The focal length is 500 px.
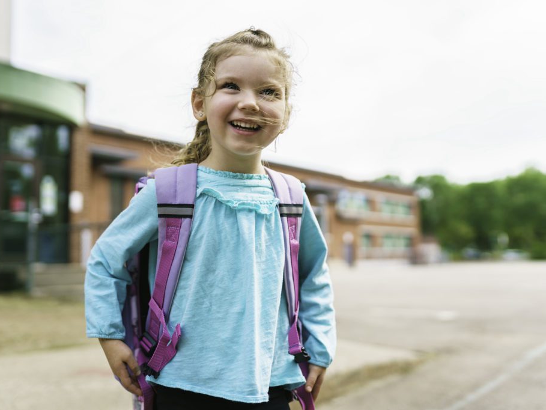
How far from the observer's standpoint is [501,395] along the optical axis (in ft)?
13.4

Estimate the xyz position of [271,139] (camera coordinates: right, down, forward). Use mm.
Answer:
(-6, -217, 1664)

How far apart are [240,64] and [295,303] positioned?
2.67ft

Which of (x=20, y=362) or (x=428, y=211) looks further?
(x=428, y=211)

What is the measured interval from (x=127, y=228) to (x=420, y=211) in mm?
78131

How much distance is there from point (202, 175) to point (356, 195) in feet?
124

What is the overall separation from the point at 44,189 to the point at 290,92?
12.3m

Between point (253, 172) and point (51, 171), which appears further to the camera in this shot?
point (51, 171)

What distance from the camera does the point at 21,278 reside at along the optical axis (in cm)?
1054

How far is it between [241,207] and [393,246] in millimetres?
42702

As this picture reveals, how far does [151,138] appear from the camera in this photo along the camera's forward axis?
229cm

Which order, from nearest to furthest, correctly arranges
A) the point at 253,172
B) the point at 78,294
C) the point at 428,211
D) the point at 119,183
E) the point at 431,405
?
1. the point at 253,172
2. the point at 431,405
3. the point at 78,294
4. the point at 119,183
5. the point at 428,211

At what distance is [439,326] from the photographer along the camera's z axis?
7.50 metres

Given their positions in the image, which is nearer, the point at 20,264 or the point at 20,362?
the point at 20,362

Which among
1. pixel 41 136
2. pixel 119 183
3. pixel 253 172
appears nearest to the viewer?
pixel 253 172

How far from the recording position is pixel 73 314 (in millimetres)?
7350

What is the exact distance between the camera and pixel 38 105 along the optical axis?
36.3 feet

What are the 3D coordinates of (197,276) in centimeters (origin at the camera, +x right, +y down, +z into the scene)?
(-23, 22, 155)

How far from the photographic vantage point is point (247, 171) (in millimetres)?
1733

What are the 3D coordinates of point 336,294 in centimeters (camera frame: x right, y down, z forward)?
(163, 228, 1293)

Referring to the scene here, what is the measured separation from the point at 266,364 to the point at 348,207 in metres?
37.0

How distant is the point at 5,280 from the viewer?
10346 mm

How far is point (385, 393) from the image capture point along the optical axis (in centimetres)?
410
